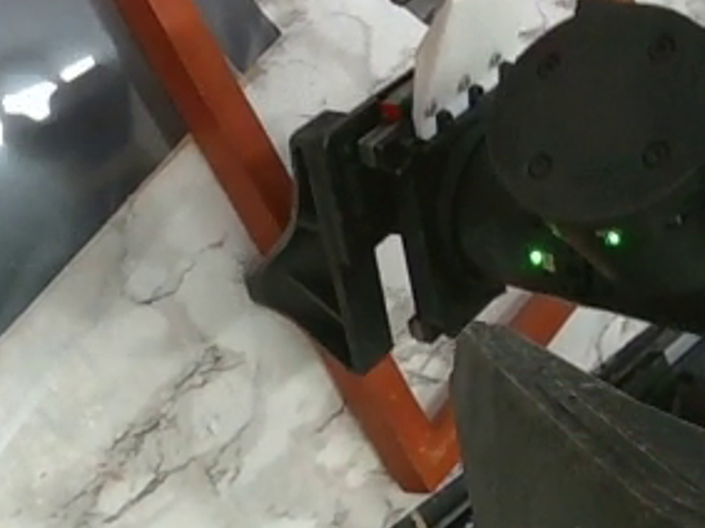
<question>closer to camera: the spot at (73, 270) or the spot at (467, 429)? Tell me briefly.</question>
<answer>Going with the spot at (467, 429).</answer>
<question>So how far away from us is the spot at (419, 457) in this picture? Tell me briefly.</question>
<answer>Roughly 0.465 meters.</answer>
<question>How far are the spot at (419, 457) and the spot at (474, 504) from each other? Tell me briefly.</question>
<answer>Approximately 0.329 meters.</answer>
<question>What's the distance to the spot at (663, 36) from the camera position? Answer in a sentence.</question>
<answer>It's about 0.237 meters away.</answer>
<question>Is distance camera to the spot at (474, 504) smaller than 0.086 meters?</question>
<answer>No</answer>
